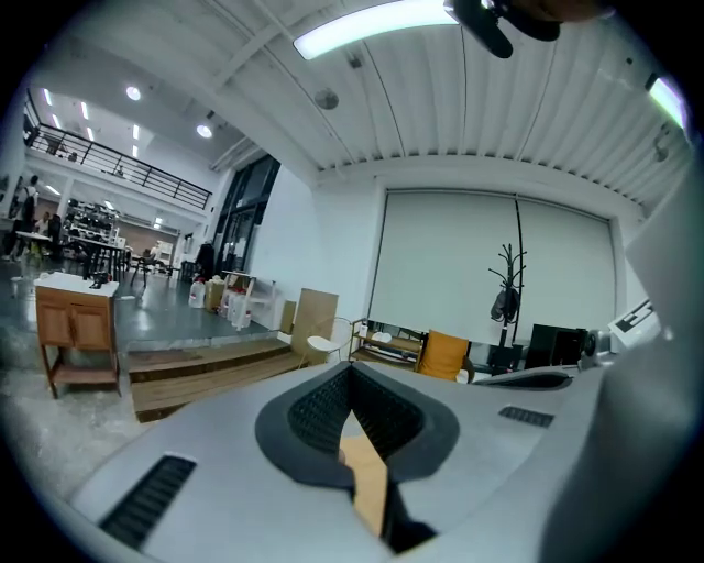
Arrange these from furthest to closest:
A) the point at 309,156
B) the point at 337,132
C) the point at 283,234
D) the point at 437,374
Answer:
the point at 283,234 > the point at 309,156 > the point at 337,132 > the point at 437,374

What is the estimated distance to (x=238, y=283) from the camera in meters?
2.620

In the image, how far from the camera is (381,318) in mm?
2055

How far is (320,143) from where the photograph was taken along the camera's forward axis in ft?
6.134

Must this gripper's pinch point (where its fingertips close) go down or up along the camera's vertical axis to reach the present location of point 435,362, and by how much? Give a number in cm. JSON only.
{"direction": "down", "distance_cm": 70.1}

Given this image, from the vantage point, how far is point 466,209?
1.773m

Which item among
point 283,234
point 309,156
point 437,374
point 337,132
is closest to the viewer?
point 437,374

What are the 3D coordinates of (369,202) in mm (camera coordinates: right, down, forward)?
(253, -1082, 2136)

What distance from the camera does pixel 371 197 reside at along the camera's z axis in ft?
6.997

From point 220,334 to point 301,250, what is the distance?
64.48 inches

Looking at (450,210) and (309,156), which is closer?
(450,210)

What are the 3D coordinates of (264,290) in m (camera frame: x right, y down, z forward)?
(-1.420, 0.152, 2.559)

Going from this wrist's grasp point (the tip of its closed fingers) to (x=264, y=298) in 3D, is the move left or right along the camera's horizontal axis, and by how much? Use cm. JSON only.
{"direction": "left", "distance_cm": 127.2}

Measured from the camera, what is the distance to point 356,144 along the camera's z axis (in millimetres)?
1820

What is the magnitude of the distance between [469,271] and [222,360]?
2807 mm

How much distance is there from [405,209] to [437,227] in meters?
0.507

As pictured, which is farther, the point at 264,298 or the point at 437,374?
the point at 264,298

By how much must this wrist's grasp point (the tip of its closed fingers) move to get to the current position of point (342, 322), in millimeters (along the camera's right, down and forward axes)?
(-107, 466, 1941)

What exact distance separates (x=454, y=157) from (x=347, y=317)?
2.449 m

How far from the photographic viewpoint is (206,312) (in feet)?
7.241

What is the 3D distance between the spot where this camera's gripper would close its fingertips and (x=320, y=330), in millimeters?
2141

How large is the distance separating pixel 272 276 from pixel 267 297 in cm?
48.4

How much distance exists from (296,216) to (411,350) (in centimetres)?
264.0

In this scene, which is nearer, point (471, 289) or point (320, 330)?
point (471, 289)

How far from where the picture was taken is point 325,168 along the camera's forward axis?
7.968 feet

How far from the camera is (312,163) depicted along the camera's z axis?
2305 millimetres

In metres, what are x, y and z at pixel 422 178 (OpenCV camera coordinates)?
(0.962, -1.373, 1.895)
